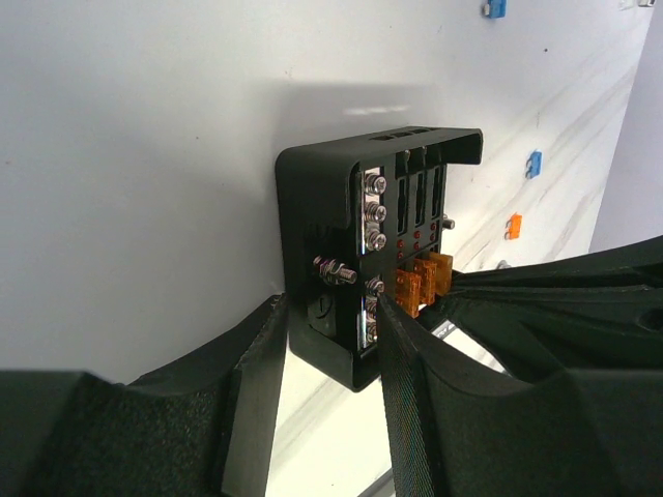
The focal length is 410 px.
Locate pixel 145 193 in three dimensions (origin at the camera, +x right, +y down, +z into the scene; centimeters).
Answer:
(-4.8, -1.5, 10.5)

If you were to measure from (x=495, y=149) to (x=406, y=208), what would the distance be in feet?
0.46

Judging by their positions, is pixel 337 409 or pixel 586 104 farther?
pixel 586 104

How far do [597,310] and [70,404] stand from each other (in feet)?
0.47

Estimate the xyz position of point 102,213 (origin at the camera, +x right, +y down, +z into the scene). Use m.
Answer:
(-0.056, -0.009, 0.098)

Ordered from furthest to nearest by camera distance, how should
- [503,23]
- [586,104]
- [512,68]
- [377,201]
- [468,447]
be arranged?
[586,104] > [512,68] > [503,23] > [377,201] > [468,447]

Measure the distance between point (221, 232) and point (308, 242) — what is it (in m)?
0.03

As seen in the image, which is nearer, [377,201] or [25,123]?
[25,123]

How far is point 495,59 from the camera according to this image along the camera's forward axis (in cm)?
22.9

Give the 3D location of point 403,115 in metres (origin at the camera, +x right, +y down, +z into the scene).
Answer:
(0.032, -0.059, 0.178)

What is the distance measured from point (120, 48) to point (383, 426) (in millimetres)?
227

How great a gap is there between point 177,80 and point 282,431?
0.14 meters

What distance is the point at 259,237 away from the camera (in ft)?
0.45

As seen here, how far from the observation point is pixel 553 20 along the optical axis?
10.91 inches

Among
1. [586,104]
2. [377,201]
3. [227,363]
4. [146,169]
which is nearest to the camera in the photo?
[227,363]

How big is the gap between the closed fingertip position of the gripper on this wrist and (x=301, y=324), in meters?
0.01

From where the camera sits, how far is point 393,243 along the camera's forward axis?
14.8cm

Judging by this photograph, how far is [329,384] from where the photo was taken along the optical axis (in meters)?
0.19

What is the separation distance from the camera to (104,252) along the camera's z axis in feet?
0.33

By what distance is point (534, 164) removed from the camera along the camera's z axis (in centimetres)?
31.8

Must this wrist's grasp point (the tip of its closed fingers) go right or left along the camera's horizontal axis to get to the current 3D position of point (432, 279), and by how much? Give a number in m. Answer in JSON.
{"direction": "right", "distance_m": 0.049}

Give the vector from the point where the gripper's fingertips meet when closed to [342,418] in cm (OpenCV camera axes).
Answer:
(1.2, 6.8, 5.6)

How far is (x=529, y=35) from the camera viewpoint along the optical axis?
10.02 inches

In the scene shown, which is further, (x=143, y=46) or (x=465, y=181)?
(x=465, y=181)

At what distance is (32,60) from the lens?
82mm

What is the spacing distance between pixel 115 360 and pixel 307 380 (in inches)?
3.36

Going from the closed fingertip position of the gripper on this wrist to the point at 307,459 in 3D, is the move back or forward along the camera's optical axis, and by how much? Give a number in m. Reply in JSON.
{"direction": "forward", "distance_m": 0.042}
